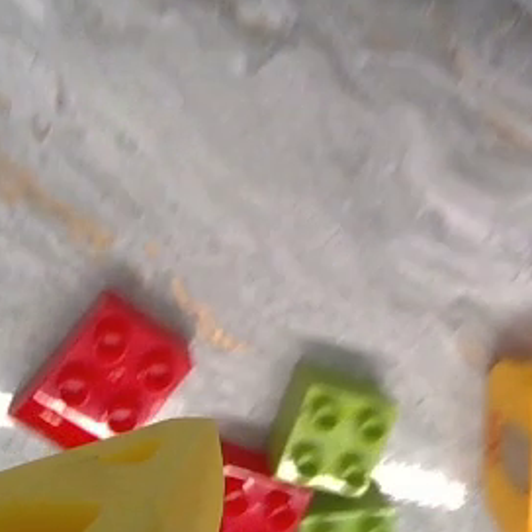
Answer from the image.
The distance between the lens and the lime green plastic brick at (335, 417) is 24 centimeters.
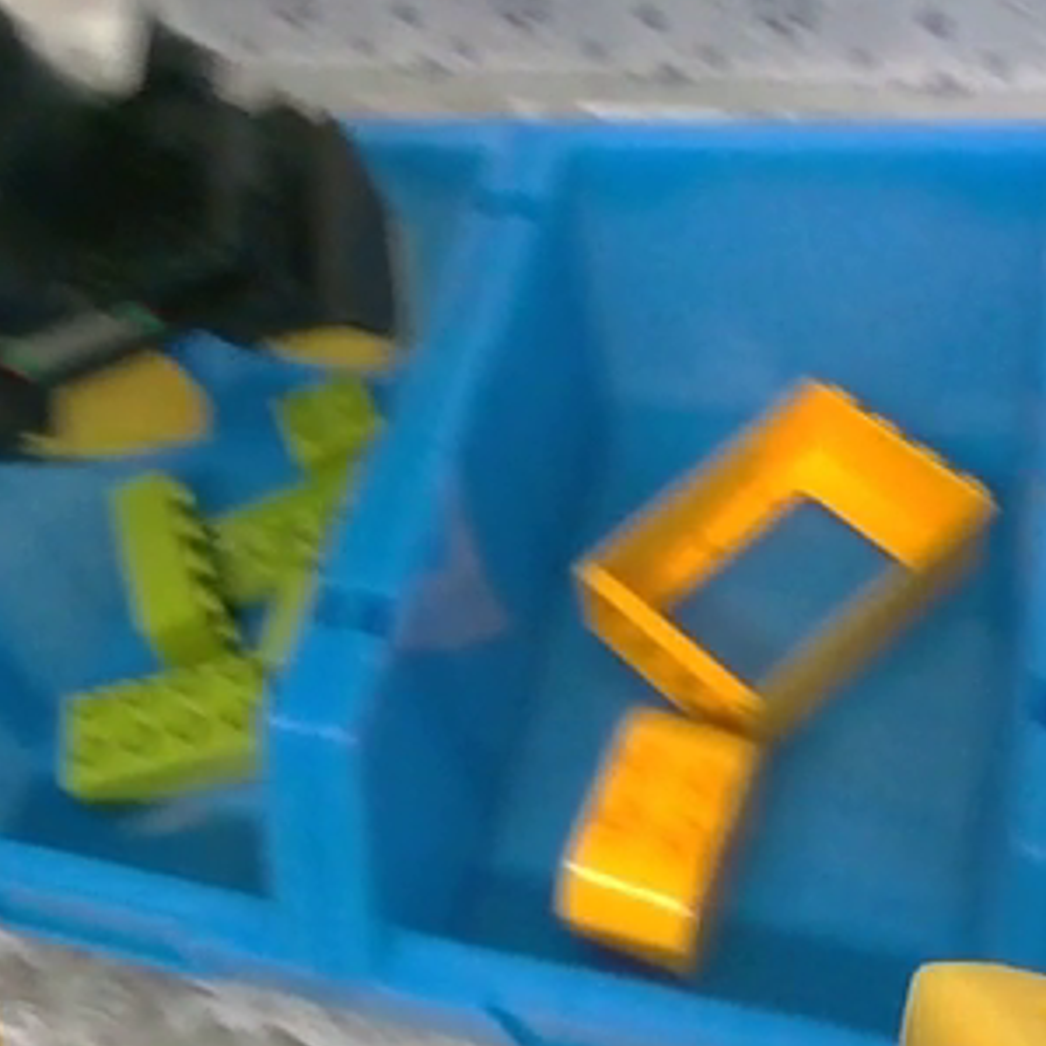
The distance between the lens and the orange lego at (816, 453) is 42 centimeters.
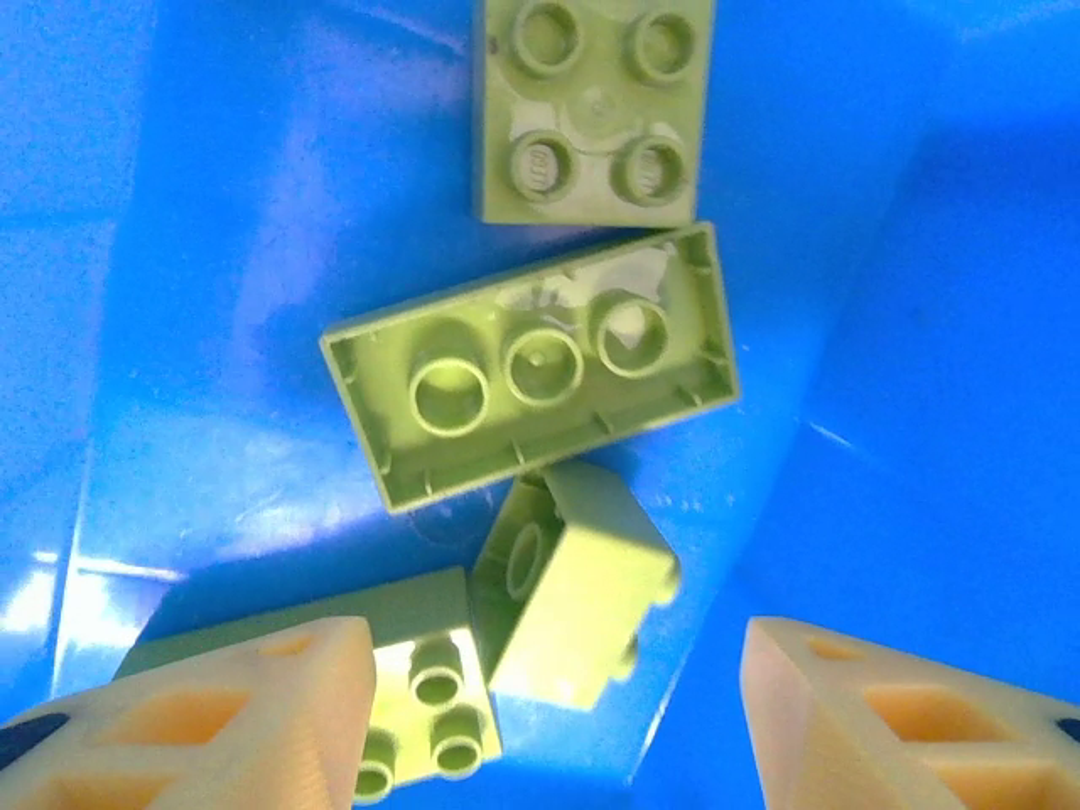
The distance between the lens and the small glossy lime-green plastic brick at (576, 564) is 10 centimeters.
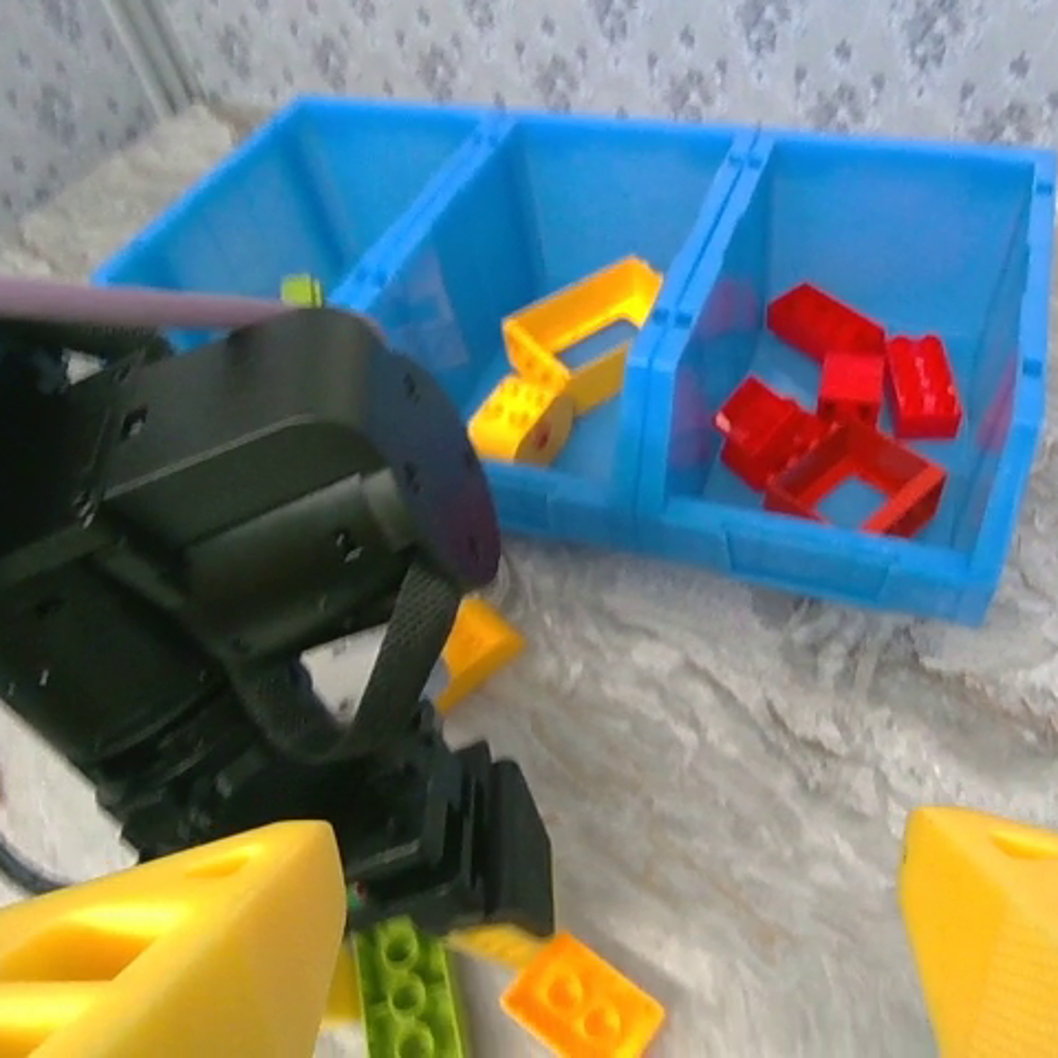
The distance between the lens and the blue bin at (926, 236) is 47 centimeters.
